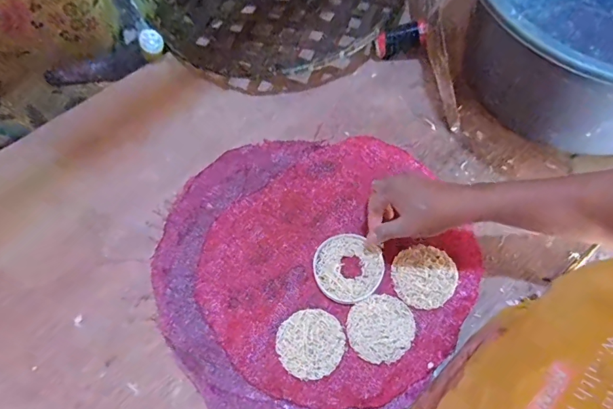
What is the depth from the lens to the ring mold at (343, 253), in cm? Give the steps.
Opposite edges: (312, 269), (385, 269)
True span across the view ≈ 9.2 cm
Span in the image = 385 - 312 = 73 px
Focal length ≈ 390 px
Distance from the camera = focal length * true span / span in the image = 390 * 9.2 / 73 = 49.2 cm
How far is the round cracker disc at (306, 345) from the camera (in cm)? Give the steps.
Opposite edges: (310, 308), (310, 381)
True span across the view ≈ 8.5 cm
Span in the image = 381 - 308 = 73 px
Distance from the camera = focal length * true span / span in the image = 390 * 8.5 / 73 = 45.4 cm
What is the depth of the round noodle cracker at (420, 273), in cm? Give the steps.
Opposite edges: (390, 275), (458, 275)
True span across the view ≈ 8.5 cm
Span in the image = 458 - 390 = 68 px
Distance from the camera = focal length * true span / span in the image = 390 * 8.5 / 68 = 48.8 cm
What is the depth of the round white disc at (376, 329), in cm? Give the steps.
Opposite edges: (379, 294), (379, 365)
True span across the view ≈ 8.4 cm
Span in the image = 365 - 294 = 71 px
Distance from the camera = focal length * true span / span in the image = 390 * 8.4 / 71 = 46.1 cm
